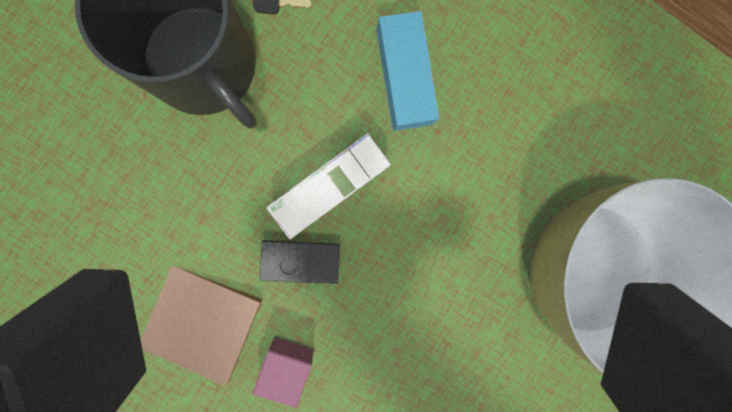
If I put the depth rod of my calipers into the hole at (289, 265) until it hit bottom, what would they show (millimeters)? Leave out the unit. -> 4
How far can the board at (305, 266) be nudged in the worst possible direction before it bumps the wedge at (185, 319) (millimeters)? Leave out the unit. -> 16
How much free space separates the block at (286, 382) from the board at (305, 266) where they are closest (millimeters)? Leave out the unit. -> 47
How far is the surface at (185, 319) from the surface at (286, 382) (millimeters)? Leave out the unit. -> 98
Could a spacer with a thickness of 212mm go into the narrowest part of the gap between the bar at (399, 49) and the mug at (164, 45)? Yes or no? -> No.
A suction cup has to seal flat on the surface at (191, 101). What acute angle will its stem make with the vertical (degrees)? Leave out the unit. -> 90
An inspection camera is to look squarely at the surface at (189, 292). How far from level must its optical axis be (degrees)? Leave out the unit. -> 81
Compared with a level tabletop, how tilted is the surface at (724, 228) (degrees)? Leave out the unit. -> 87
